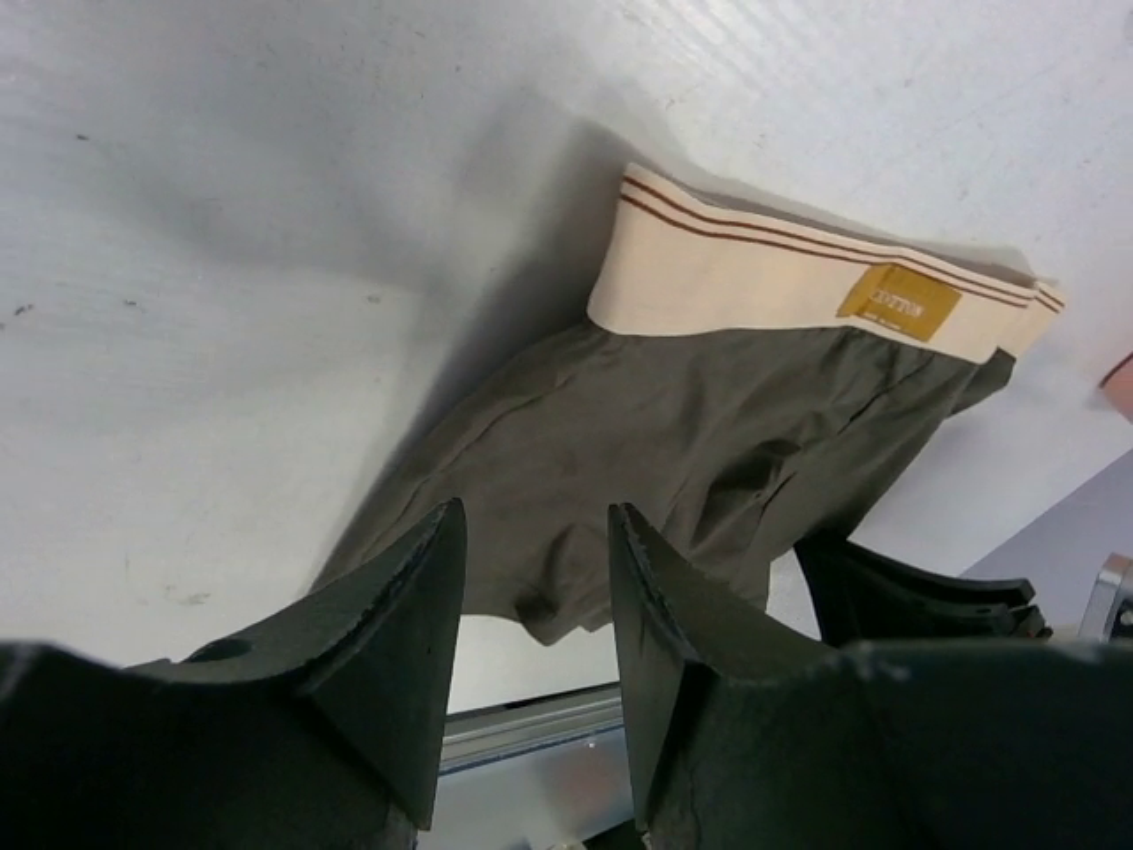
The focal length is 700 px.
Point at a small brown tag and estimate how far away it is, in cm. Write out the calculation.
Pixel: (907, 301)
Edges: (891, 328), (909, 270)
Apparent size = sqrt((909 - 891)**2 + (328 - 270)**2) = 61 px
Real size ~ 2.4 cm
Distance from the camera = focal length * real size / apparent size = 700 * 2.4 / 61 = 27.5 cm
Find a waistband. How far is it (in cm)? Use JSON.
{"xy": [694, 266], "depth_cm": 20.2}
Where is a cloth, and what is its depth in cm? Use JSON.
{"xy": [762, 367], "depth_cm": 26.4}
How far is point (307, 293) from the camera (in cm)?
16.5
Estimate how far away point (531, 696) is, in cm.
46.0
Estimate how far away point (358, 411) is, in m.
0.20
